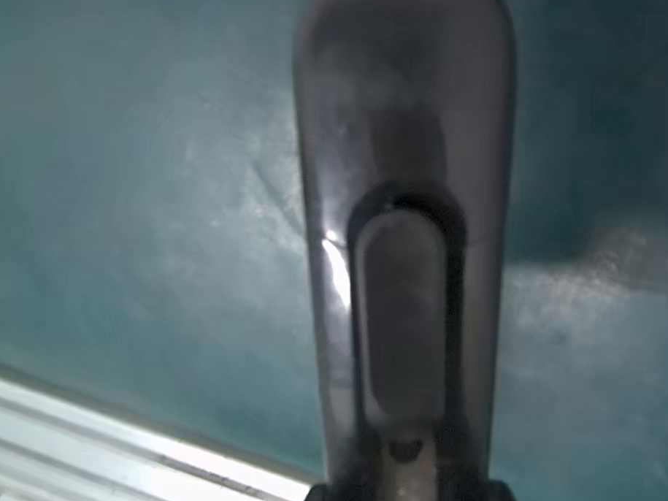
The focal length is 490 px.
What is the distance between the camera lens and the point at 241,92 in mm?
138

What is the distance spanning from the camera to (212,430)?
208 mm

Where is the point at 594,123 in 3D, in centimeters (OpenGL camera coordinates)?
(6.1, 2.8, -10.8)

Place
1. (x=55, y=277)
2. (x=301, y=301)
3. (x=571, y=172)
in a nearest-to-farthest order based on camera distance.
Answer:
(x=571, y=172) < (x=301, y=301) < (x=55, y=277)

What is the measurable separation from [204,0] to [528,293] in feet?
0.37

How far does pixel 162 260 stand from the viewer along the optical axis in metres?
0.18

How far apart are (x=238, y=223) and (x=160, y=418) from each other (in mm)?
103

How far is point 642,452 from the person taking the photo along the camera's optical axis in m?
0.14

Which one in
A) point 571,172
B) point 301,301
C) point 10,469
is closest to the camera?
point 571,172

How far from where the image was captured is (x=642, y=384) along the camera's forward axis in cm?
13.0

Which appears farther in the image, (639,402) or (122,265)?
(122,265)

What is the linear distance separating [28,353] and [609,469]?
0.23m

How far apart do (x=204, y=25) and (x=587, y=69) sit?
0.319ft

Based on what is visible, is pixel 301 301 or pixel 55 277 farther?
pixel 55 277

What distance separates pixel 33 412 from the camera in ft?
0.81

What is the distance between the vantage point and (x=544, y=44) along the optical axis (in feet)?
0.34

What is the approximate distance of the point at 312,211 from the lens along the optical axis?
0.07m

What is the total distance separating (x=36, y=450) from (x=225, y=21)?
0.741ft

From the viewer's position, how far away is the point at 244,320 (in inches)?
6.88

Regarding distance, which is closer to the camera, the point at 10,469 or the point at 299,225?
the point at 299,225

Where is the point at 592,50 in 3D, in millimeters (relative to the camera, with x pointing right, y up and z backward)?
(57, 41, -102)

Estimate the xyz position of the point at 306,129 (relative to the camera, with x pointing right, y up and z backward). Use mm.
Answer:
(-3, 15, -65)

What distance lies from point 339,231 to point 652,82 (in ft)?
0.27
